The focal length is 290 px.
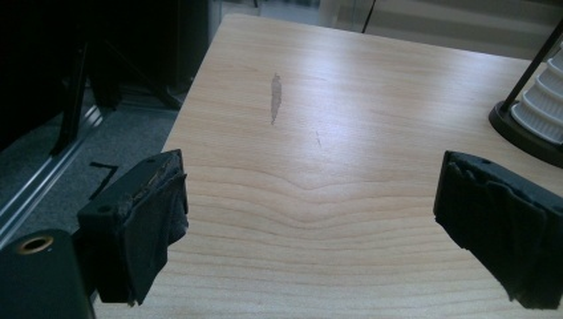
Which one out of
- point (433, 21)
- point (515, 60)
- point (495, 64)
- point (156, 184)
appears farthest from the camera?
point (433, 21)

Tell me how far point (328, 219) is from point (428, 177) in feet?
0.30

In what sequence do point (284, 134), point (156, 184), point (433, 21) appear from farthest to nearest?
point (433, 21) → point (284, 134) → point (156, 184)

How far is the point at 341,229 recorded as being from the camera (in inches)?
6.22

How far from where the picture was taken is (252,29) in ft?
1.27

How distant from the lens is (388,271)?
142 mm

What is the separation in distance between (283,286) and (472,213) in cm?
8.3

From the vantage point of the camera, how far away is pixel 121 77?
129.0cm

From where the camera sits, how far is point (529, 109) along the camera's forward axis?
0.26m

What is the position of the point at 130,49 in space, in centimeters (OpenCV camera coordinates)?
(-64.3, -46.9, 123.0)

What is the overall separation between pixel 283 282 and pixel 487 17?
5.908ft

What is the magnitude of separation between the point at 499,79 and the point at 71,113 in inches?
49.69

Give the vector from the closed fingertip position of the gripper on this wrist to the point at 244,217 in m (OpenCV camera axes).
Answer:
(-0.030, 0.025, 0.042)

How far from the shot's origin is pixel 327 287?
0.13m

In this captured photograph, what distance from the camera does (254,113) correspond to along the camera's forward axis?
23.3 cm

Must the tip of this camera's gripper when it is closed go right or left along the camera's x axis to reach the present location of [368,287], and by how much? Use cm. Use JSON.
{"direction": "right", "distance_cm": 3.1}

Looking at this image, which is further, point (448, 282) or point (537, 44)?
point (537, 44)

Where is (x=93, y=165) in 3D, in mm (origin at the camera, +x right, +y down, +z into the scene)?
(-667, 24, 1020)

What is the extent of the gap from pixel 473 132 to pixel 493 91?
13.9cm

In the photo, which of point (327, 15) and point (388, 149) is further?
point (327, 15)

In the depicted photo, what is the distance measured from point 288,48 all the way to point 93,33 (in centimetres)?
105.0

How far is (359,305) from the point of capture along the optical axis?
12.7 cm

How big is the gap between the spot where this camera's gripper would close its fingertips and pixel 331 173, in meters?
0.08

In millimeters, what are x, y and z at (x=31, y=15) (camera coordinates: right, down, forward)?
(-754, -434, 867)

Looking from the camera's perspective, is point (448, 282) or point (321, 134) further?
point (321, 134)

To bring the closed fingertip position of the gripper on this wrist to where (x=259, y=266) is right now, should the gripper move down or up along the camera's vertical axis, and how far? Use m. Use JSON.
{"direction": "down", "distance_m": 0.044}

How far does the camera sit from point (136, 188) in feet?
0.23
